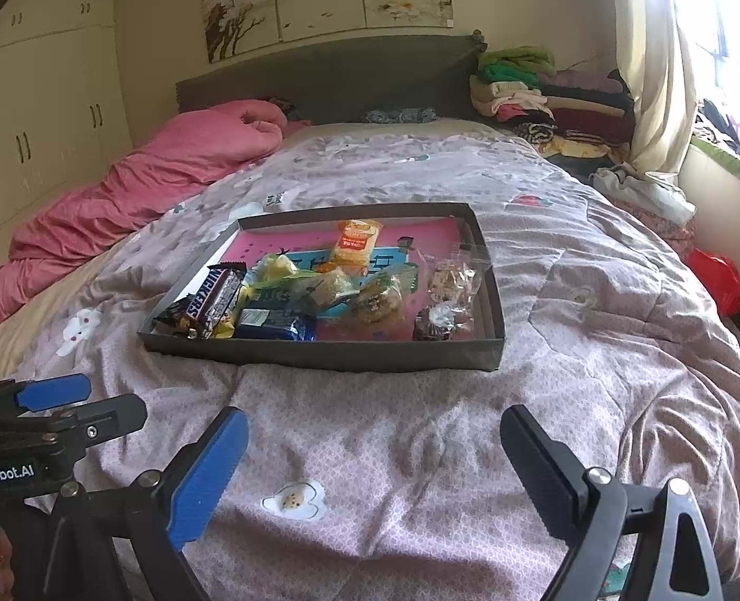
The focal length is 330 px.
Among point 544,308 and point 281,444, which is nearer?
point 281,444

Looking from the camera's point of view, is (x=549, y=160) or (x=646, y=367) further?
(x=549, y=160)

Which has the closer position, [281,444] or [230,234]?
[281,444]

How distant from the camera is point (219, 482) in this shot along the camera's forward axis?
0.08 meters

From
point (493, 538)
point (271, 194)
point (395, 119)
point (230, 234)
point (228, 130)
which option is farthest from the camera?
point (395, 119)

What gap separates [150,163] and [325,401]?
78.3 centimetres

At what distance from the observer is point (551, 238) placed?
32.3cm

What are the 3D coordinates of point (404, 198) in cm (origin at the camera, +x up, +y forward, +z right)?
(16.1, 49.5, 5.3)

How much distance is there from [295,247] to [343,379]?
21.4cm

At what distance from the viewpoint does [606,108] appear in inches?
45.83

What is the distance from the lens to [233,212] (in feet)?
1.60

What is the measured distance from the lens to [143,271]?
0.34 metres

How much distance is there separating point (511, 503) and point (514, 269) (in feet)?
0.70

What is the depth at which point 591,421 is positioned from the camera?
15.7 centimetres

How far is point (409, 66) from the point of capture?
1629 millimetres

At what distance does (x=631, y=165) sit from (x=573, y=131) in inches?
14.37

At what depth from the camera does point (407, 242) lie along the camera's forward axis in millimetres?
350

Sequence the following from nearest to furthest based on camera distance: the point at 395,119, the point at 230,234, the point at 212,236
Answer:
the point at 230,234
the point at 212,236
the point at 395,119

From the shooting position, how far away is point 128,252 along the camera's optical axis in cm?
46.0

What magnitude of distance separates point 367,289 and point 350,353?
0.182 feet

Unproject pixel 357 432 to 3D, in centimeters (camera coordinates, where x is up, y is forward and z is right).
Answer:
(-8.1, 18.8, -0.8)

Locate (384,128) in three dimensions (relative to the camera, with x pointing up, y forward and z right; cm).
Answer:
(86.0, 145.9, 6.9)

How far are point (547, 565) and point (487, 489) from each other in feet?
0.19
